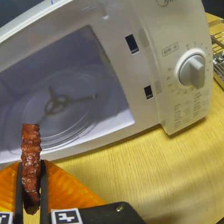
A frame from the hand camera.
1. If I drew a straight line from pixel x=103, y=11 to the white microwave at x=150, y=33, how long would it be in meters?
0.045 m
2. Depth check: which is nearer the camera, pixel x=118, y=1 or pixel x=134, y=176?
Pixel x=118, y=1
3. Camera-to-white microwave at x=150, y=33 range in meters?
0.143 m
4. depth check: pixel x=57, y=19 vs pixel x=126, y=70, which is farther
Pixel x=126, y=70
